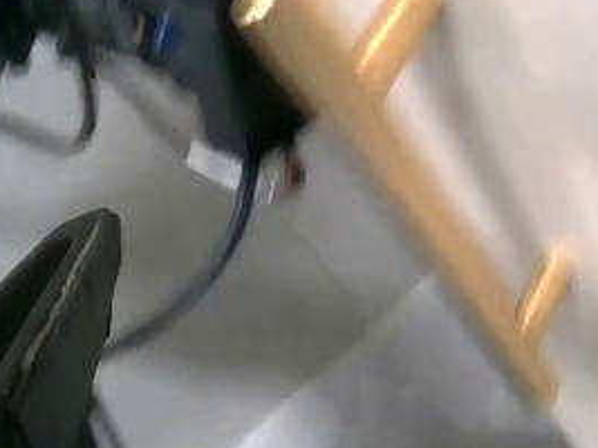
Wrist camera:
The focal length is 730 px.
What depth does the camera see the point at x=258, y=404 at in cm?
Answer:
99.3 centimeters.
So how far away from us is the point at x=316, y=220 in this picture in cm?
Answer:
82.8 centimeters.
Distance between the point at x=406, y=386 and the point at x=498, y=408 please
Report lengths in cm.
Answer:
13.2 centimeters.
